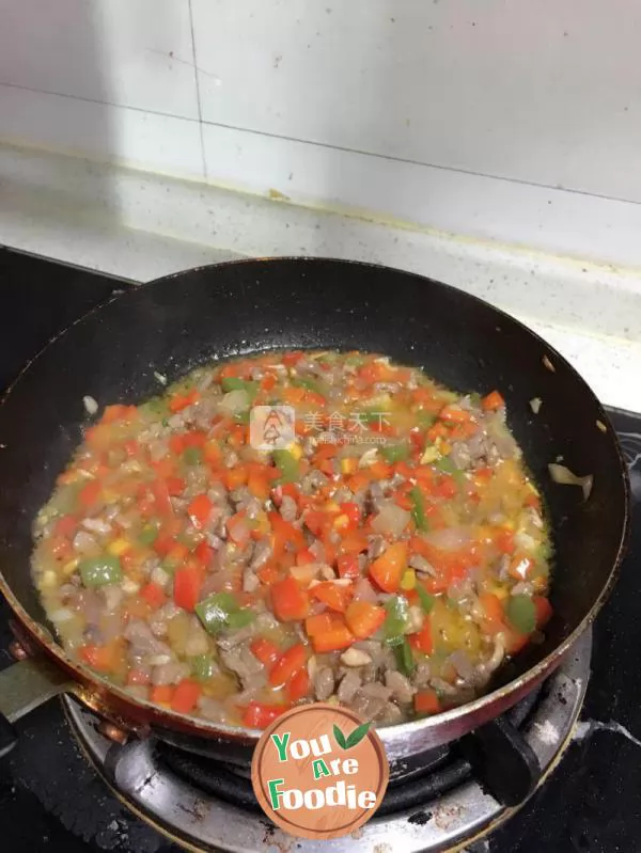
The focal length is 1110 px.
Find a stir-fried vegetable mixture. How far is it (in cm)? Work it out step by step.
Pixel: (298, 545)
Opposite edges: (33, 553), (546, 536)
Span in pixels = sqrt((546 - 33)^2 + (553 - 536)^2) = 513 px
Actual span ≈ 23.4 cm
Distance = focal length * actual span / span in pixels = 1110 * 23.4 / 513 = 50.6 cm
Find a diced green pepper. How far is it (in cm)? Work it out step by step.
Pixel: (222, 613)
Opposite edges: (196, 611), (254, 616)
Span in pixels = sqrt((254 - 196)^2 + (616 - 611)^2) = 58 px
Actual span ≈ 2.5 cm
Distance = focal length * actual span / span in pixels = 1110 * 2.5 / 58 = 47.8 cm
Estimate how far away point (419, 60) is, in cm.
51.1
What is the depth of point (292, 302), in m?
0.596
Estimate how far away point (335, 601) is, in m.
0.475
